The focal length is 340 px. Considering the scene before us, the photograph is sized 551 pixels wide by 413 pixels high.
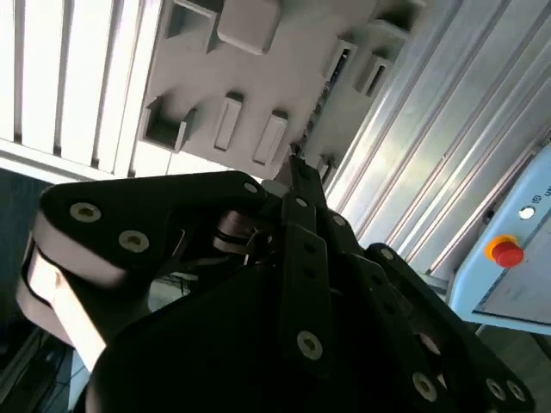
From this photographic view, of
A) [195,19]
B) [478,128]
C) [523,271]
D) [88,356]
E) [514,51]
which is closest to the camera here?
[88,356]

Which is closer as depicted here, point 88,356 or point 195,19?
point 88,356

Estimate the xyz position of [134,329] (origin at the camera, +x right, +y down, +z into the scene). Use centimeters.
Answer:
(-2.5, 2.3, 6.2)

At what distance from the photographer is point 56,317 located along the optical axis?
8.3cm

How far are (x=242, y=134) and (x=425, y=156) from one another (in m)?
0.200

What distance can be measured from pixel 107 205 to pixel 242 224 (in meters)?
0.043

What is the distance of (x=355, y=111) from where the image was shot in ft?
1.116

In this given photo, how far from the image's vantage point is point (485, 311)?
0.445m

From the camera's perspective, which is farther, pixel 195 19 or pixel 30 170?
pixel 30 170

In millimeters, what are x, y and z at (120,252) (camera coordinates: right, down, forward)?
(-32, 10, 72)

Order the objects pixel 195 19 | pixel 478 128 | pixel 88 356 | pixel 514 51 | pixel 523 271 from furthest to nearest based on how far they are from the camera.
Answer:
1. pixel 523 271
2. pixel 478 128
3. pixel 514 51
4. pixel 195 19
5. pixel 88 356

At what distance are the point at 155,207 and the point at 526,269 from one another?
0.476 meters

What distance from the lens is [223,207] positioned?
10.8 cm

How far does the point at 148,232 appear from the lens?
3.16 inches

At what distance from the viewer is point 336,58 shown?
0.968 ft

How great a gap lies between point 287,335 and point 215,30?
10.90 inches

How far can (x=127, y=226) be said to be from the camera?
7.9 cm

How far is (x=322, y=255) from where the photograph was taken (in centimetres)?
9.7

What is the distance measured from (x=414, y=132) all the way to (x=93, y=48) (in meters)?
0.325

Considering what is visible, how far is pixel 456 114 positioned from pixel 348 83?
12.1cm

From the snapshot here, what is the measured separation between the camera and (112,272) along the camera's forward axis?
70mm

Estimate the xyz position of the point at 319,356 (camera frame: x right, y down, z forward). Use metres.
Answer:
(0.009, 0.030, 0.066)

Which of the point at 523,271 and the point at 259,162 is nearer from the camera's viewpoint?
the point at 259,162
